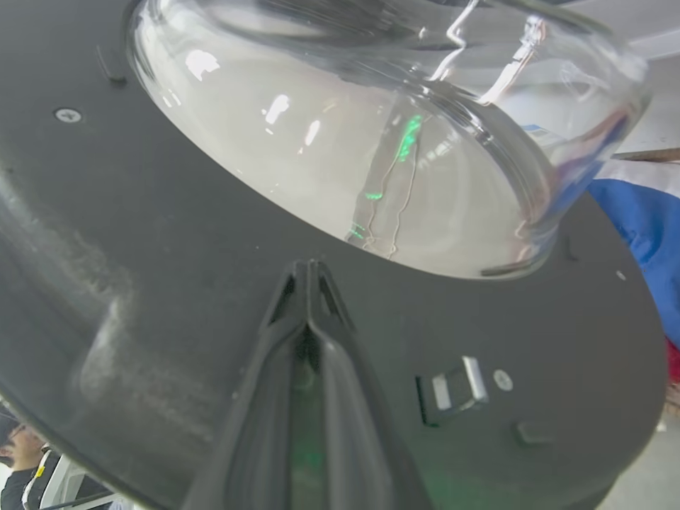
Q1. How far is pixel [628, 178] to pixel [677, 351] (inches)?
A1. Roughly 7.5 inches.

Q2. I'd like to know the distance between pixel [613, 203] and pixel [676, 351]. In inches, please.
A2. Roughly 6.7 inches.

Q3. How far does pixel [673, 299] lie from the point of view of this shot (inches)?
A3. Roughly 15.1 inches.

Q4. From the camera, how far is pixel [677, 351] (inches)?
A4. Roughly 15.1 inches.

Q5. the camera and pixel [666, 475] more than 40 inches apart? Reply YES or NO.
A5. NO.

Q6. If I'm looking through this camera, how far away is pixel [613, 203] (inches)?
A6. Roughly 17.0 inches.

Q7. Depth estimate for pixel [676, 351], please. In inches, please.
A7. Roughly 15.2 inches.

